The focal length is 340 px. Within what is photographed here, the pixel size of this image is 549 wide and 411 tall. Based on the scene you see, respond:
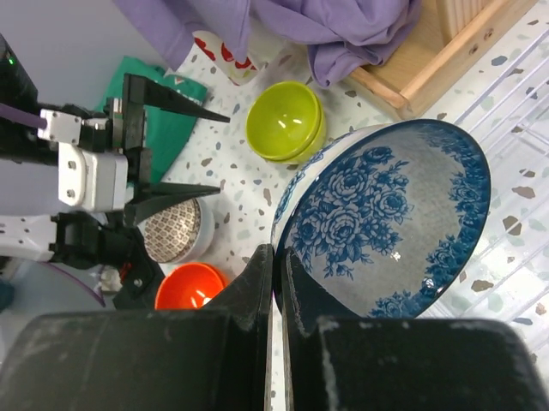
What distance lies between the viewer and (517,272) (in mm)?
338

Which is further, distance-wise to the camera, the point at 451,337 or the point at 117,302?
the point at 117,302

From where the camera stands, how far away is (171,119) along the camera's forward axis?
2.020 feet

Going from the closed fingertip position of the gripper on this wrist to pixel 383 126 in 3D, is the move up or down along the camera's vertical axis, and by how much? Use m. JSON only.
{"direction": "up", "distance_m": 0.052}

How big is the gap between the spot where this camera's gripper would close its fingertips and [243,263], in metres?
0.375

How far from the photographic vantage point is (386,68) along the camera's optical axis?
0.458 m

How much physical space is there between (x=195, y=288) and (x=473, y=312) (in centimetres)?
36.2

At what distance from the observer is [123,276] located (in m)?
0.639

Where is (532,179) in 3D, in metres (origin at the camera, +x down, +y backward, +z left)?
(-0.033, -0.350, -0.263)

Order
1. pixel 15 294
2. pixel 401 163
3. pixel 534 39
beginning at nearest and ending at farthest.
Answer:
1. pixel 401 163
2. pixel 534 39
3. pixel 15 294

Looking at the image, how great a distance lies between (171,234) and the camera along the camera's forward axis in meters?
0.562

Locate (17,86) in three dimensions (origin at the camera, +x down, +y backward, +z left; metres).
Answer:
(-0.089, -0.239, 0.189)

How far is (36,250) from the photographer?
49.7 cm

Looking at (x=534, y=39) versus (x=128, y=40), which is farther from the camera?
(x=128, y=40)

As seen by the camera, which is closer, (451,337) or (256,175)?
(451,337)

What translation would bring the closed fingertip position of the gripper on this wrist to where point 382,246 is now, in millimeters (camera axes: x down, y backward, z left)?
(2, -36, -57)

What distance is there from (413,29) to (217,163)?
0.362 meters

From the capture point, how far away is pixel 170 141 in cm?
62.7

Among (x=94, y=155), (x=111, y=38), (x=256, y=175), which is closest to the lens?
(x=94, y=155)

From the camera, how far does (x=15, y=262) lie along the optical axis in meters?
0.865

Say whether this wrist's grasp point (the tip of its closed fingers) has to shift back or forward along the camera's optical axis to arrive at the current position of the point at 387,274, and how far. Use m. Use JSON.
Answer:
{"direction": "forward", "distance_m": 0.037}

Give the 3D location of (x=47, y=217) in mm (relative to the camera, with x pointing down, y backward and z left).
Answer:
(11, -519, 364)

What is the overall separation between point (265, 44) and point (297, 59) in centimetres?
14.4

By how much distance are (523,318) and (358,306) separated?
0.251 m

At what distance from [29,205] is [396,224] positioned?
0.896m

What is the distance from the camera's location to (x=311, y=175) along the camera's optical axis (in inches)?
5.17

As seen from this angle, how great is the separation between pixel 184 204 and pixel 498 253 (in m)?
0.440
